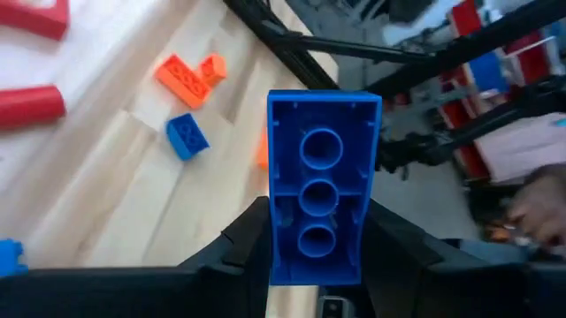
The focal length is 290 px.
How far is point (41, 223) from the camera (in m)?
0.232
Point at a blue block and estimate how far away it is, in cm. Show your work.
Location: (323, 122)
Opposite edges: (270, 187), (370, 187)
Span in pixels = 370 − 270 = 100 px
Real span ≈ 3.2 cm
Distance = focal length × real span ÷ span in pixels = 290 × 3.2 ÷ 100 = 9.3 cm
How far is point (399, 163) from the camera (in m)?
0.796
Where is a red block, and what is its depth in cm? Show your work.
Location: (30, 105)
Opposite edges: (29, 88), (33, 123)
Span in pixels = √((33 − 29)² + (123 − 88)²) = 35 px
Real span ≈ 2.8 cm
Distance = focal length × real span ÷ span in pixels = 290 × 2.8 ÷ 35 = 23.2 cm
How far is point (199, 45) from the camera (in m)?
0.419
